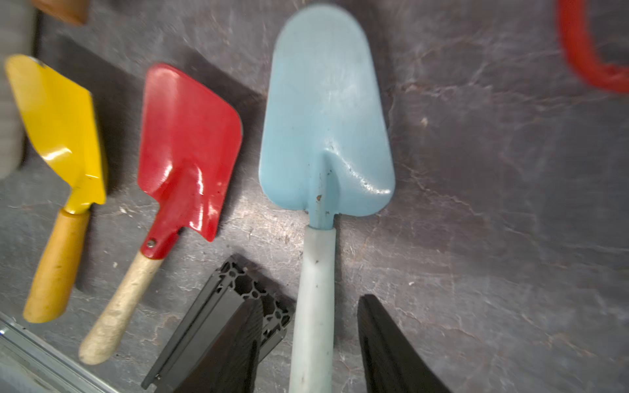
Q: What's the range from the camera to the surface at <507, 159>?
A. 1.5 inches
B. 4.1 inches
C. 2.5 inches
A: B
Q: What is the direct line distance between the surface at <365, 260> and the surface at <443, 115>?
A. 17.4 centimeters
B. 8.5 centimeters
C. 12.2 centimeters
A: B
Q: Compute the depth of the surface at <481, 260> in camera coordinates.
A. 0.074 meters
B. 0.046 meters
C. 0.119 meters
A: C
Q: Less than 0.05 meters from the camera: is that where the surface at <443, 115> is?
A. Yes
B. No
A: B
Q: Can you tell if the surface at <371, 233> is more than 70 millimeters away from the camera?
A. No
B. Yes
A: B
